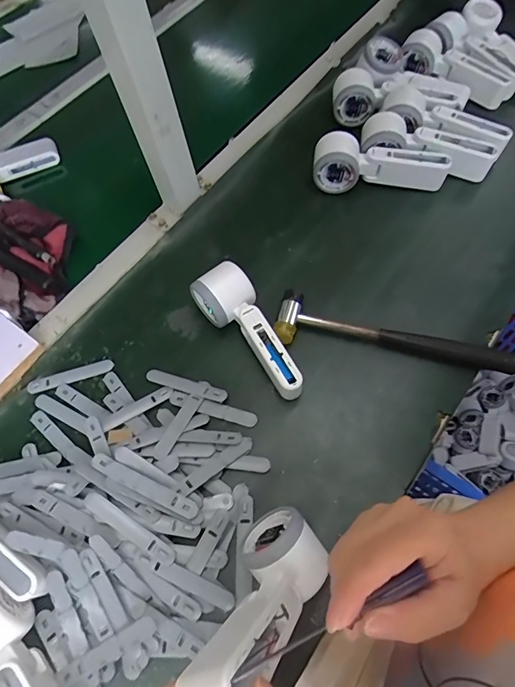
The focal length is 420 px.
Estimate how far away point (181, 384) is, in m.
0.440
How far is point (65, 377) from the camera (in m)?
0.466
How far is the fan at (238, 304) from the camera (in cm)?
44.6
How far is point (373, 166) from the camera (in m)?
0.501
